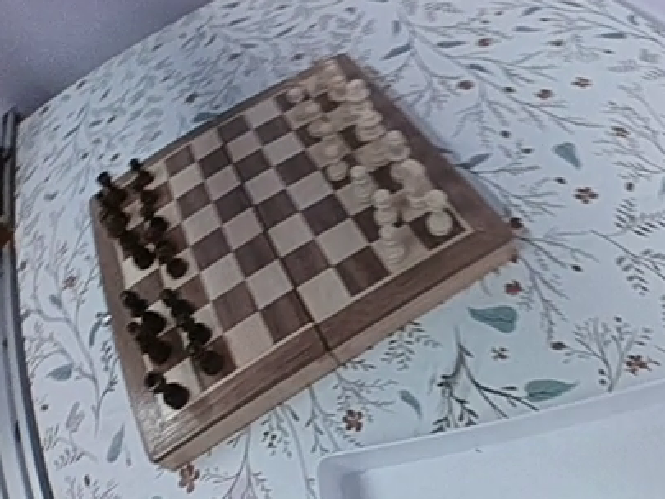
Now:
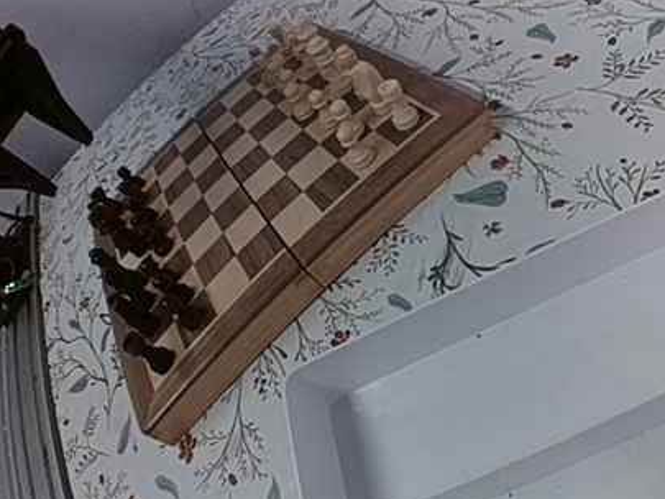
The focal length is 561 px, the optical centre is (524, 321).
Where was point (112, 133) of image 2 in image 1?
[110, 85]
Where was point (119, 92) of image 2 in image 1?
[121, 35]
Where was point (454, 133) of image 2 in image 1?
[482, 256]
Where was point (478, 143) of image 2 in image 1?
[497, 263]
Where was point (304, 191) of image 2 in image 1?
[333, 266]
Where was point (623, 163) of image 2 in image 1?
[617, 322]
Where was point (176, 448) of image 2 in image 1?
[176, 475]
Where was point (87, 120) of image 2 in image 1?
[82, 54]
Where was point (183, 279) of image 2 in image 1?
[198, 315]
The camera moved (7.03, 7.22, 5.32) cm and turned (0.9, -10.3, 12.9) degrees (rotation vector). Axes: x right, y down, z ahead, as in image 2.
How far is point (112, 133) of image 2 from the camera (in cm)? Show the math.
Same point in image 1: (110, 85)
Lens distortion: too large to triangulate
Depth ≈ 57.3 cm
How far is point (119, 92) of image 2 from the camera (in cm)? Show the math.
Same point in image 1: (121, 35)
Lens distortion: too large to triangulate
Depth ≈ 64.8 cm
